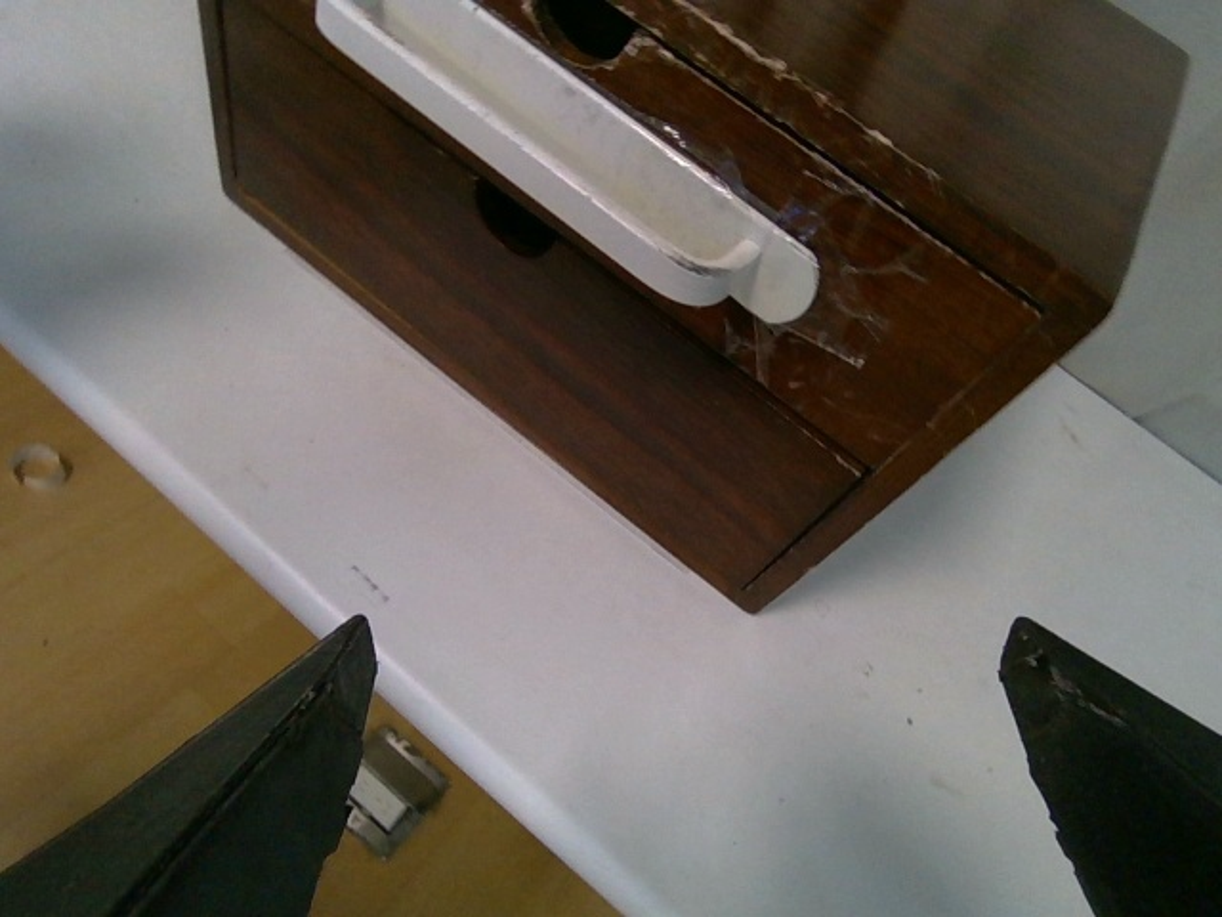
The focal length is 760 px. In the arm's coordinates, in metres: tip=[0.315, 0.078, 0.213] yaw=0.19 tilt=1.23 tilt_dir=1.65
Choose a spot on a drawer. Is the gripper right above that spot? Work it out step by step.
Drawer: pixel (917, 325)
Where the gripper would land: (438, 912)
Gap right in the image ≈ 0.094 m
Gap up in the image ≈ 0.129 m
Image right, in the arm's axes = (cos(yaw), sin(yaw)) = (cos(0.19), sin(0.19)) = (0.982, 0.189)
Image up, in the arm's axes = (-sin(yaw), cos(yaw)) = (-0.189, 0.982)
Move = gap right × image right + gap up × image up = 0.094 × (0.982, 0.189) + 0.129 × (-0.189, 0.982) = (0.068, 0.144) m
Target = tip + move = (0.315, 0.078) + (0.068, 0.144) = (0.383, 0.222) m
Distance to move = √(0.068² + 0.144²) = 0.159 m
Lined up (within 0.02 m)? 0.159 ≥ 0.02, so no
